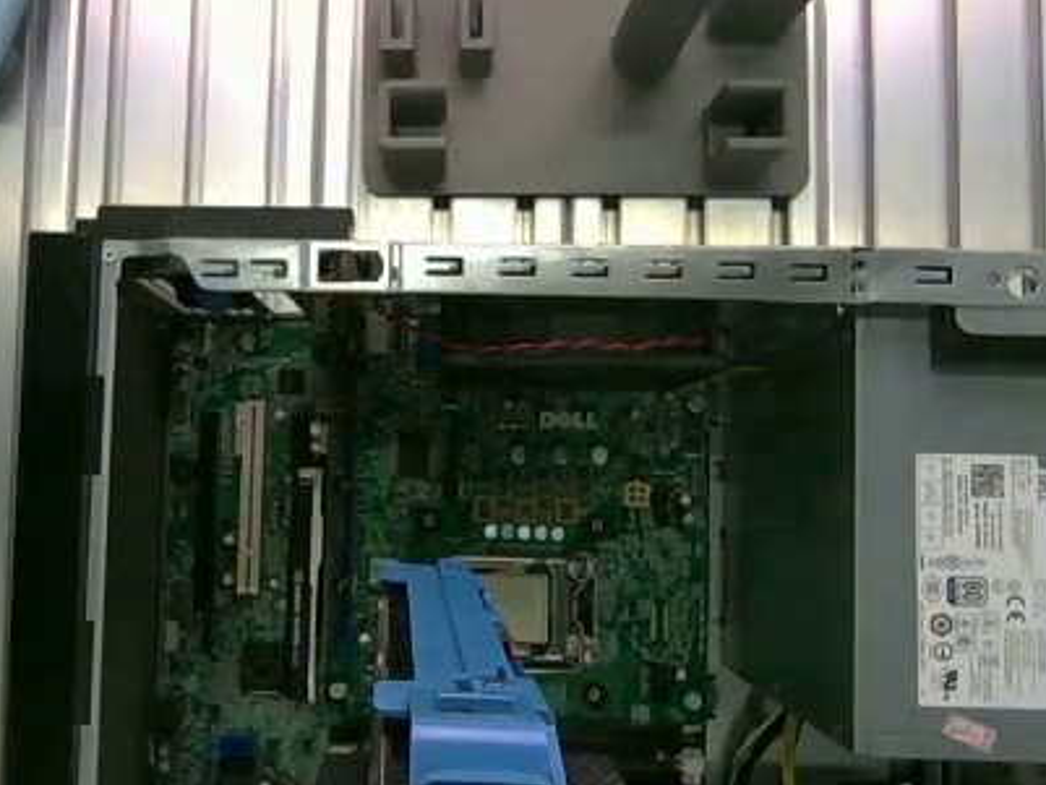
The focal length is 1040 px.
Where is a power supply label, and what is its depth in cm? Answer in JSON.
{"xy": [987, 611], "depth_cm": 31.5}
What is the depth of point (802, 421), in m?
0.37
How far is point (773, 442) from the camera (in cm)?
40.2
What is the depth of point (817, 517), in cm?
35.1
